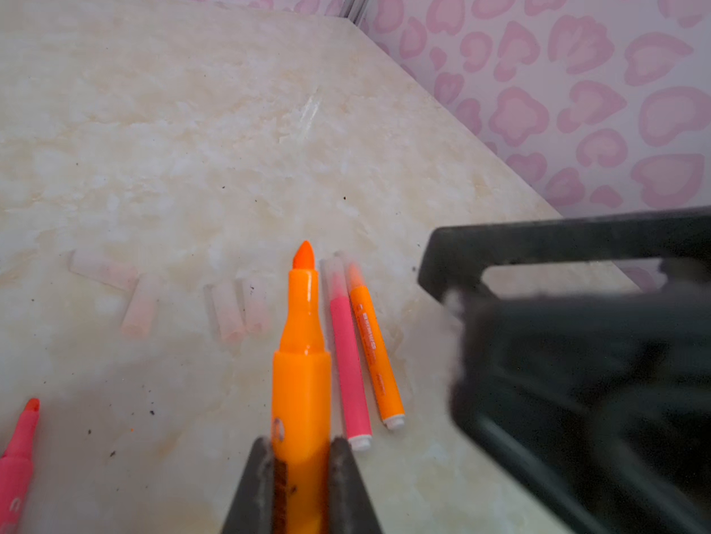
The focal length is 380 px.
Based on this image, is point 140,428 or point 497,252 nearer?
point 497,252

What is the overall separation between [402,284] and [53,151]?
30.1 cm

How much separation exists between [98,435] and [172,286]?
0.301ft

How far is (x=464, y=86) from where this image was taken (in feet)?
2.286

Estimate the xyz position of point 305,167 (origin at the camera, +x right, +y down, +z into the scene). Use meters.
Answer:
(-0.054, -0.096, 0.386)

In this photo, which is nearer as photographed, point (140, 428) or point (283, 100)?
point (140, 428)

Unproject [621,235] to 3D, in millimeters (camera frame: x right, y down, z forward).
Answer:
(61, -7, 99)

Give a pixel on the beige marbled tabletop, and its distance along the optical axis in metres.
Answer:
(121, 109), 0.307 metres

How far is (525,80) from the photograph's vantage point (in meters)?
0.641

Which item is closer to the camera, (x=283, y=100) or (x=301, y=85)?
(x=283, y=100)

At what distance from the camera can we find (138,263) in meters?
0.237

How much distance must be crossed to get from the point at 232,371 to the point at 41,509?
0.106 m

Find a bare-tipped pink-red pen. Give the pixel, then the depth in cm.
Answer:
[4, 491], 14.1 cm

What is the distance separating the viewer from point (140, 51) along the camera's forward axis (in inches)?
14.36

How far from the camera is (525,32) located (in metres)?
0.619

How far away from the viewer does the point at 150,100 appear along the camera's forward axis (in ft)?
1.083

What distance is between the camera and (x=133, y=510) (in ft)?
0.558

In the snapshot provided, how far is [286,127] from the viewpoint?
41.1 centimetres

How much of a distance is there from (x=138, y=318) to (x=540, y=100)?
656 millimetres

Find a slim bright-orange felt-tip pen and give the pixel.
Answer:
[302, 374]

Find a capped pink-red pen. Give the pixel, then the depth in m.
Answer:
(348,368), 0.264 m
